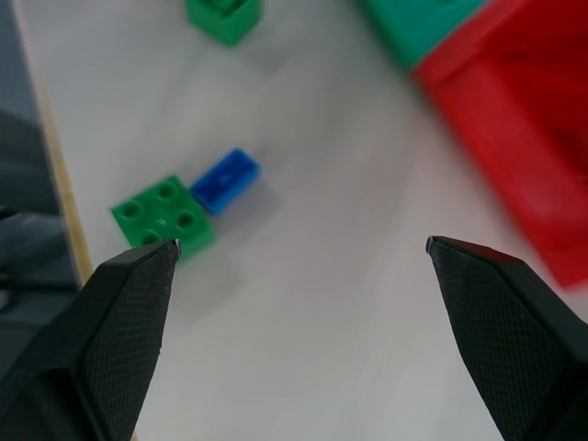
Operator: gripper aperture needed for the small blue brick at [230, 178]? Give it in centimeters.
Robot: 1.9
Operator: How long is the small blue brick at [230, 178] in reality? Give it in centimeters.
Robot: 3.5
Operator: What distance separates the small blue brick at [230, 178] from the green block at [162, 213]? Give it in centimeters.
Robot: 3.8
